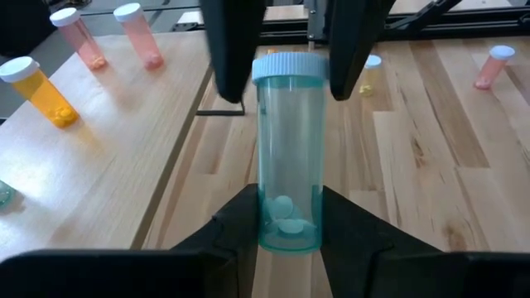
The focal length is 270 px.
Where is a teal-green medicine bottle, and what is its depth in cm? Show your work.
Pixel: (288, 157)
Edges: (289, 52), (289, 252)
Size in pixels = 252 - 52 = 200 px
Actual size: about 6.5 cm
Distance = focal length * actual size / size in pixels = 270 * 6.5 / 200 = 8.8 cm
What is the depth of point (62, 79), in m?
0.31
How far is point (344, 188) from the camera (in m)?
0.34
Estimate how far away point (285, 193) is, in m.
0.09
